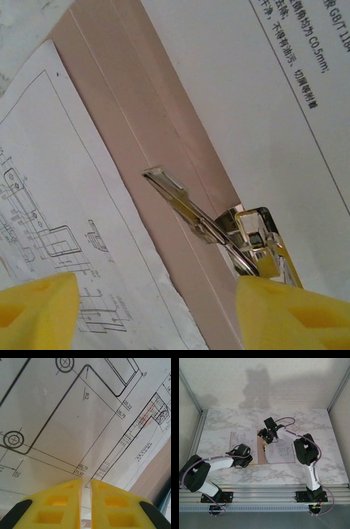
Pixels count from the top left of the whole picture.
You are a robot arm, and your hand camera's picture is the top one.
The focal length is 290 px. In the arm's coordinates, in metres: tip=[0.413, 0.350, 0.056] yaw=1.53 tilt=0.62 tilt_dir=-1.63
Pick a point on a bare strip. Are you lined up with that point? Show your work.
Bare strip: pixel (143, 139)
Spot straight below the gripper: (212, 232)
Gap right in the image ≈ -0.035 m
Gap up in the image ≈ 0.036 m
Image right, in the arm's axes = (cos(yaw), sin(yaw)) = (cos(1.53), sin(1.53)) = (0.041, 0.999)
Image up, in the arm's axes = (-sin(yaw), cos(yaw)) = (-0.999, 0.041)
Move = gap right * image right + gap up * image up = -0.035 * (0.041, 0.999) + 0.036 * (-0.999, 0.041) = (-0.037, -0.033) m
Target = tip + move = (0.413, 0.350) + (-0.037, -0.033) = (0.376, 0.317) m
Length of the move = sqrt((-0.037)^2 + (-0.033)^2) = 0.050 m
Lined up (within 0.02 m)? 0.050 >= 0.02, so no
